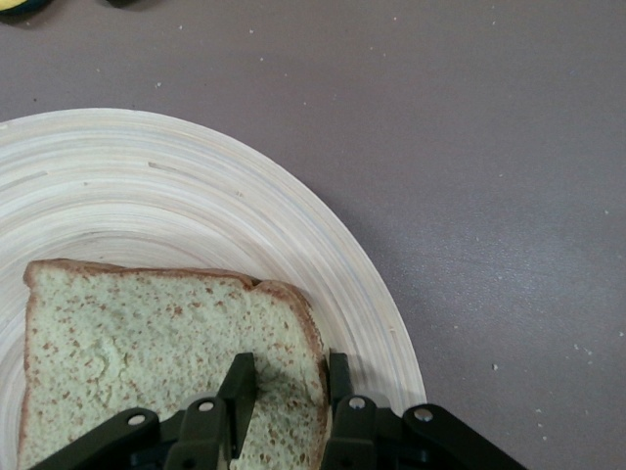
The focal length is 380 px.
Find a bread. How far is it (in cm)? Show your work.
Location: (120, 338)
Endpoints: (25, 364), (323, 365)
Span in the image = sqrt((323 - 25)**2 + (365 - 364)**2) = 298 px
True span ~ 13.8 cm
Depth = focal length * true span / span in the image = 380 * 13.8 / 298 = 17.6 cm
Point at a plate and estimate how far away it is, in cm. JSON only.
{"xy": [120, 186], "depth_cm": 18.6}
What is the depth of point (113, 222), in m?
0.193
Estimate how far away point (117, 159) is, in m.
0.182
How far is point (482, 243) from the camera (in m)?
0.195
